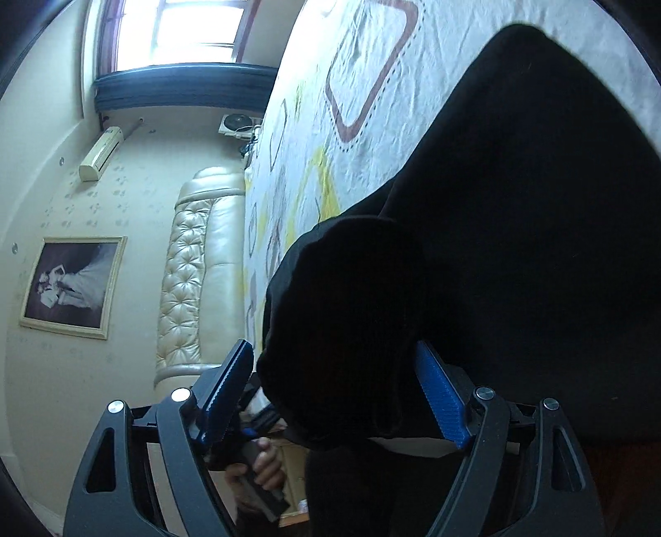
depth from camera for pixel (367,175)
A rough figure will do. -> 23 cm
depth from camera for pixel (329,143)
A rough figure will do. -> 33 cm
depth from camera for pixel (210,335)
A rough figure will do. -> 121 cm
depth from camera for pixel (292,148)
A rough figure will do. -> 54 cm
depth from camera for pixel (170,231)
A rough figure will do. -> 170 cm
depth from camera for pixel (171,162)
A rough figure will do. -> 199 cm
